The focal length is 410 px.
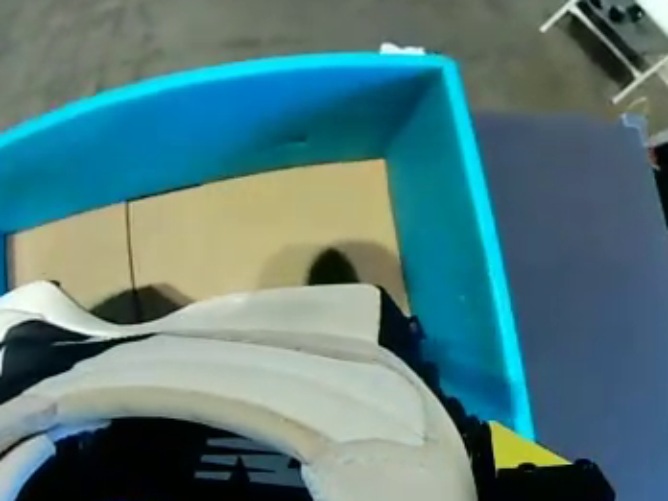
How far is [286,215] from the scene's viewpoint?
0.30 meters

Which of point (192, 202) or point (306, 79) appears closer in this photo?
point (306, 79)

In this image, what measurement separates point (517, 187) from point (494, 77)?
112.5 cm

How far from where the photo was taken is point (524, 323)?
1.021 feet

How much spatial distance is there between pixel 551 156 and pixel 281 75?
27.9 cm

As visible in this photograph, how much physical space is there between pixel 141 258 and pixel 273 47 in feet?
3.63

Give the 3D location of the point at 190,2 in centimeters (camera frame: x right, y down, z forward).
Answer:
(-57.9, -85.2, 118.6)

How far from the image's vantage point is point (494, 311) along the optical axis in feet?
0.56

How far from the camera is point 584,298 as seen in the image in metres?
0.32

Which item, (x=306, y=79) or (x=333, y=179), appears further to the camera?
(x=333, y=179)

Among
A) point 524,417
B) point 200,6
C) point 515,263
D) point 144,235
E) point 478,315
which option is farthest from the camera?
point 200,6

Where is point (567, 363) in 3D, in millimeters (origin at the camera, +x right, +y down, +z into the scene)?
(205, 103, 308)

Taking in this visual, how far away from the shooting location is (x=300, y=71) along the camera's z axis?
179mm

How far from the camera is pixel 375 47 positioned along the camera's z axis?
1213 millimetres

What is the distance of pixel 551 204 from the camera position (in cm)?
32.9

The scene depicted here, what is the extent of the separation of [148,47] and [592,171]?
4.478ft

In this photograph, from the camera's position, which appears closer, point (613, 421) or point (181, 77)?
point (181, 77)

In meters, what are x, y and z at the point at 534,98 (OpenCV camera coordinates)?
(0.677, -0.561, 1.243)

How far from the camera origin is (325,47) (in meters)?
1.20

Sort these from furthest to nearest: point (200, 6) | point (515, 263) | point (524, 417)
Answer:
1. point (200, 6)
2. point (515, 263)
3. point (524, 417)

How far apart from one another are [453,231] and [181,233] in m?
0.20

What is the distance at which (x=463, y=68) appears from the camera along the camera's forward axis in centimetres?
123.2

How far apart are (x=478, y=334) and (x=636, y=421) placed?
29.4 centimetres
